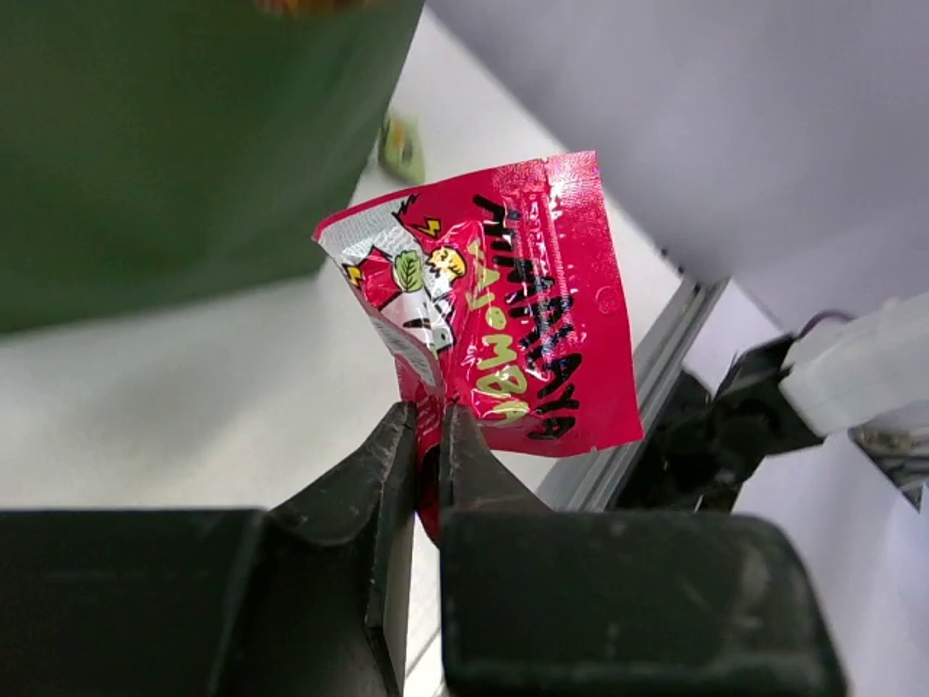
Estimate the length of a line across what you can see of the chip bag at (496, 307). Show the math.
Physical size ≈ 8.2 cm
Edges: (449, 180), (552, 456)
Apparent size = √((552 − 449)² + (456 − 180)²) = 295 px
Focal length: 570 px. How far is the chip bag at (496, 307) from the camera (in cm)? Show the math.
Depth = focal length × physical size / apparent size = 570 × 8.2 / 295 = 15.8 cm
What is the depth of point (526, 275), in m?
0.156
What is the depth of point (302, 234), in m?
0.349
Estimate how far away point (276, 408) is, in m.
0.370
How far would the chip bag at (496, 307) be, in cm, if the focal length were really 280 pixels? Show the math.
Depth = focal length × physical size / apparent size = 280 × 8.2 / 295 = 7.8 cm
